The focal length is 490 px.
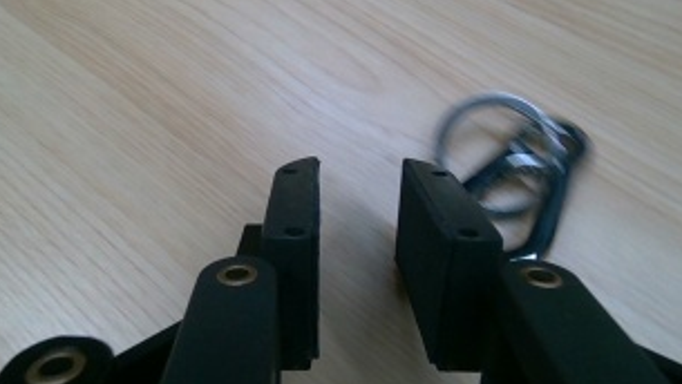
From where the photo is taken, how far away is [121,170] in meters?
0.120

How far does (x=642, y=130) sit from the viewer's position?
0.410 ft

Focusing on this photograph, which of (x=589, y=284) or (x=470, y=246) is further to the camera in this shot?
(x=589, y=284)

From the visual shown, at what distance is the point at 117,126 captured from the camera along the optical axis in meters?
0.126

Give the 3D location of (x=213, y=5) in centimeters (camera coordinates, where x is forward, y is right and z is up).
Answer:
(14.4, -3.9, 5.7)

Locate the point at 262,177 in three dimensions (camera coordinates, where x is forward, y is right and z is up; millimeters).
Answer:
(120, -20, 4)

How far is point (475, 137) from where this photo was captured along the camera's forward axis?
0.408ft

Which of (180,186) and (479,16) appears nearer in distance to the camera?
(180,186)

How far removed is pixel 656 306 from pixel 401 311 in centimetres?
5.4

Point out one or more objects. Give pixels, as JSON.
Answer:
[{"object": "metal key ring", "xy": [504, 166]}]

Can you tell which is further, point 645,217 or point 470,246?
point 645,217

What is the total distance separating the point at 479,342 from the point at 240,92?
0.088m

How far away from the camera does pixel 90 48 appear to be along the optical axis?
0.138 meters

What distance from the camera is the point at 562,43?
137 mm

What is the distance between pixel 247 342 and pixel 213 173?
0.235ft

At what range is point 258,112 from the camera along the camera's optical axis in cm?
12.8

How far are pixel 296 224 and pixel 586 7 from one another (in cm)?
11.9

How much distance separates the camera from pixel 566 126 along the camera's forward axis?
0.125 m
